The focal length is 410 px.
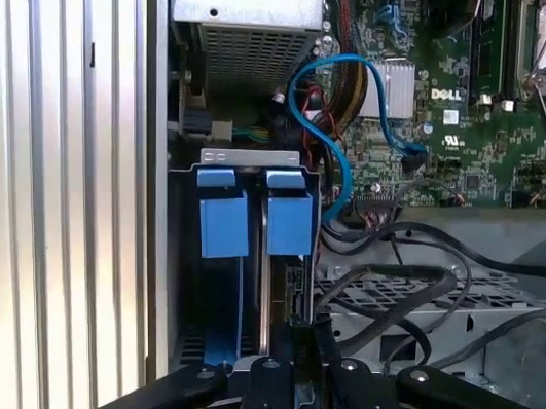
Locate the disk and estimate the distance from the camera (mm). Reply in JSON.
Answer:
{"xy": [288, 224], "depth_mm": 185}

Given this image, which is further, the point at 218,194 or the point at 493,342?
the point at 493,342

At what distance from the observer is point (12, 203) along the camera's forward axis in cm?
30.6

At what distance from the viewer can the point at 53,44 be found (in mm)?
306

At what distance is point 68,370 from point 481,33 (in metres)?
0.425

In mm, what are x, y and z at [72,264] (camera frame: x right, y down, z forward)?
(-157, 47, 314)

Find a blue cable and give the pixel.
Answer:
(384, 108)

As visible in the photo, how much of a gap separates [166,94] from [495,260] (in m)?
0.333

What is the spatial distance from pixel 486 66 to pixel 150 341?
317mm

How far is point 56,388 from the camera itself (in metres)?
0.312

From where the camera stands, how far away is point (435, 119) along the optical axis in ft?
1.111

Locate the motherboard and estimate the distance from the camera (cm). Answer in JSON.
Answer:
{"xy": [473, 115], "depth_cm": 34.3}

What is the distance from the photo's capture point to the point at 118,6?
0.313 m

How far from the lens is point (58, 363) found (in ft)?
1.026

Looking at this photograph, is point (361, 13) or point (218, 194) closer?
point (218, 194)

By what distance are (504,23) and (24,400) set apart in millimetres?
475

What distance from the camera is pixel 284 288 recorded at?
19.2cm

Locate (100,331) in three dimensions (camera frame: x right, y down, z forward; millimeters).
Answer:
(-137, 101, 317)

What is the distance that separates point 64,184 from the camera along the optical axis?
12.26 inches

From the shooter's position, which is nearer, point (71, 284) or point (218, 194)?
point (218, 194)
